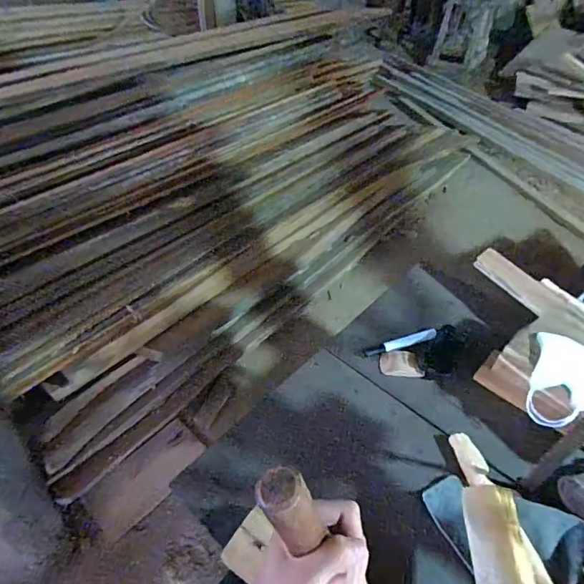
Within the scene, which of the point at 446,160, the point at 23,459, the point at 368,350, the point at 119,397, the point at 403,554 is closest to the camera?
the point at 403,554

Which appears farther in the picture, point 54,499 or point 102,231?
point 102,231

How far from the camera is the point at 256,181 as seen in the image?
1.50 m

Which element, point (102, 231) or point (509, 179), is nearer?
point (102, 231)

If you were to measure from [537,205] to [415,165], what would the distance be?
76.7 cm

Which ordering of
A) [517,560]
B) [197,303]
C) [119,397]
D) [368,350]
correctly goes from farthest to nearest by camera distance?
[197,303]
[119,397]
[368,350]
[517,560]

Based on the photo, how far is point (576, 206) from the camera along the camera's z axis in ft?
7.24

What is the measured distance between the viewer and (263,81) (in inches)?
61.71

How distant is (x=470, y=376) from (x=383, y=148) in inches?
56.36

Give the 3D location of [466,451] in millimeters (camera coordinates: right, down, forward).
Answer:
(237, 217, 588)

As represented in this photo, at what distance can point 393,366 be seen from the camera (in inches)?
27.62

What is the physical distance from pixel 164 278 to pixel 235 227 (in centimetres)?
29.8

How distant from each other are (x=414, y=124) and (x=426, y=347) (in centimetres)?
156.3

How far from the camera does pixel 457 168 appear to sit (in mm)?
2269

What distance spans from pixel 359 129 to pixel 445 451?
1.47 metres

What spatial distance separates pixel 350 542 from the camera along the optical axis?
0.30m

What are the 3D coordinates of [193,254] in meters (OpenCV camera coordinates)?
(-0.319, -0.122, 1.400)

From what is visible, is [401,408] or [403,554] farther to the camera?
[401,408]

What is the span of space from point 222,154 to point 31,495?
1.12m

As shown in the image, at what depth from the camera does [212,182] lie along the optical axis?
4.790ft

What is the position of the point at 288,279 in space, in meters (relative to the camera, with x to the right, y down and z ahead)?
(-0.012, -0.046, 1.575)

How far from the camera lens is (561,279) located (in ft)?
5.36

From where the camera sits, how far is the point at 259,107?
4.968 feet
